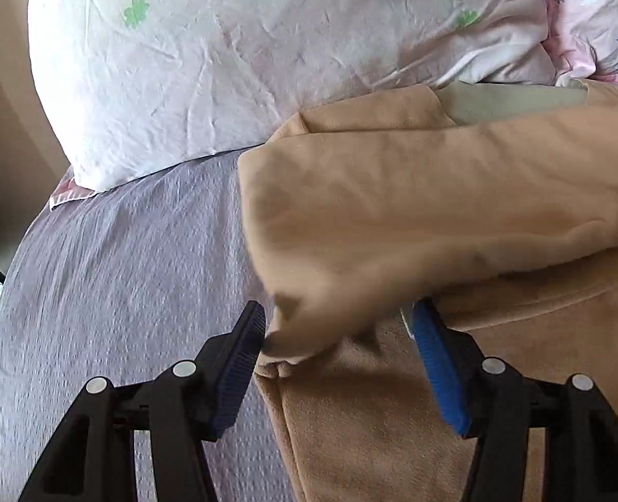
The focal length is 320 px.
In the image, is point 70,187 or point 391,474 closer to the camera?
point 391,474

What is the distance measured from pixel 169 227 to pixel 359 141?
0.474ft

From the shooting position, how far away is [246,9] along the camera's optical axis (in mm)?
159

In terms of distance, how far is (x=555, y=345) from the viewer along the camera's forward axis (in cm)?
10.4

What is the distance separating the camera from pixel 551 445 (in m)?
0.050

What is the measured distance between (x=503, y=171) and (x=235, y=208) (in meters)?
0.172

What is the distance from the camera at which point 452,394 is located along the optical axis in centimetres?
7.0

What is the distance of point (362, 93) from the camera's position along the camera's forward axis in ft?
0.692

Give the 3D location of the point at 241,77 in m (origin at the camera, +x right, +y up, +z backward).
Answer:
(-0.048, 0.116, -0.191)

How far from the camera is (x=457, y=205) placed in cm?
14.8

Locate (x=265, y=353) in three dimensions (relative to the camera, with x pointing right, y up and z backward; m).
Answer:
(-0.016, -0.038, -0.114)

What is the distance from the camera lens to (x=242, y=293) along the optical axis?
0.558 ft

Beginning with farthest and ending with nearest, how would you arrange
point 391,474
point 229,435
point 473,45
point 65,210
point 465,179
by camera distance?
point 65,210
point 473,45
point 465,179
point 229,435
point 391,474

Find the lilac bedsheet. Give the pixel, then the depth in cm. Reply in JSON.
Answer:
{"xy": [123, 280], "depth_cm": 19.7}

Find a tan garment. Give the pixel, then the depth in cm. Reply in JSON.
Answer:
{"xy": [470, 197], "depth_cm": 14.9}

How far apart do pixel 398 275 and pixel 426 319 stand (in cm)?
1.9

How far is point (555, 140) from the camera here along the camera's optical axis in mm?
152

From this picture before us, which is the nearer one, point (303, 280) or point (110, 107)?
point (303, 280)

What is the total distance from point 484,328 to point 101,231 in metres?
0.287
